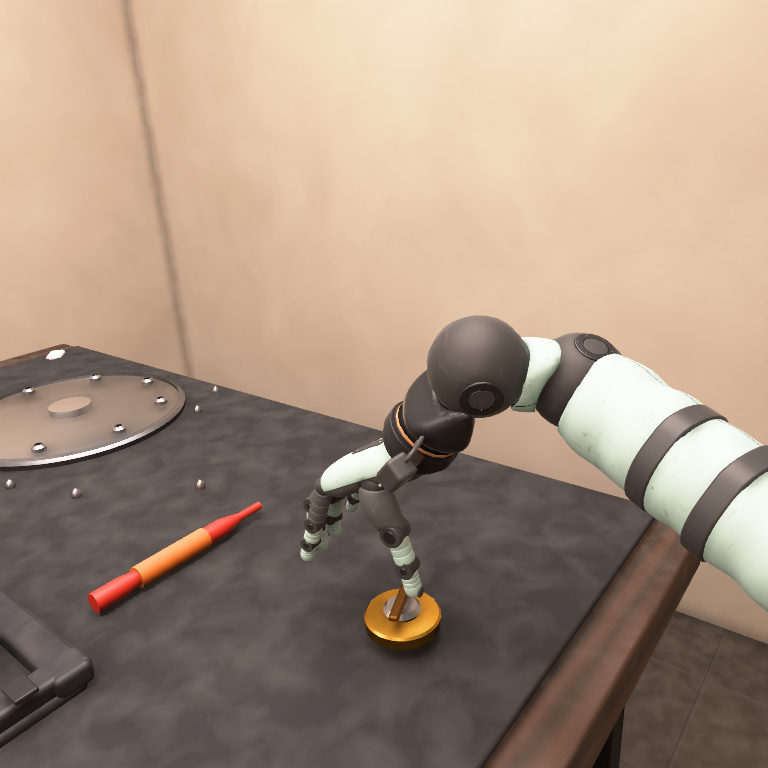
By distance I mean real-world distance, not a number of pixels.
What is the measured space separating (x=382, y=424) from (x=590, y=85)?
1.134m

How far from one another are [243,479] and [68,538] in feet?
0.755

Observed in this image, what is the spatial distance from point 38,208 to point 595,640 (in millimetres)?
2166

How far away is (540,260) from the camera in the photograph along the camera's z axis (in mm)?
1609

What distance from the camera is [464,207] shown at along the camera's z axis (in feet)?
5.552

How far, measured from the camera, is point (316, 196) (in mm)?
1990

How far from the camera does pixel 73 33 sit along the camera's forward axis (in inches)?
83.88

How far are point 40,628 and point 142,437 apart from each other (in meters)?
0.470

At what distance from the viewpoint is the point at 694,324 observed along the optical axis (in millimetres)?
1435

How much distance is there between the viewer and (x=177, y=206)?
2.422 m

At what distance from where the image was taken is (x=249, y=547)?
775 mm

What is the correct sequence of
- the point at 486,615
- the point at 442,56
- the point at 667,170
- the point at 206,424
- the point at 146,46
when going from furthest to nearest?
the point at 146,46 → the point at 442,56 → the point at 667,170 → the point at 206,424 → the point at 486,615

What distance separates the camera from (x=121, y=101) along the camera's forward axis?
90.32 inches

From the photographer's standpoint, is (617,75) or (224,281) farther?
(224,281)

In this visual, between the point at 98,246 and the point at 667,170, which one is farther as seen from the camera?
the point at 98,246

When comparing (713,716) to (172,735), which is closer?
(172,735)

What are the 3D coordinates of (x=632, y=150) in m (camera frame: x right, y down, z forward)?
(0.526, -0.494, 1.402)

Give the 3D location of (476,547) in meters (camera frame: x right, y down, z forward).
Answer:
(0.105, 0.185, 0.750)

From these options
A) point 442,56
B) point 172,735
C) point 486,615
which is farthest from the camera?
point 442,56

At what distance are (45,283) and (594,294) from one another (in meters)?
1.747

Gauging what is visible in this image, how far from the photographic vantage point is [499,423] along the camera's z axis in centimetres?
183.7

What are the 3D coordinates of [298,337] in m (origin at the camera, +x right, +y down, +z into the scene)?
(-0.289, -0.157, 2.239)

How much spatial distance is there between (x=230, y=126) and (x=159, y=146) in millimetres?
405
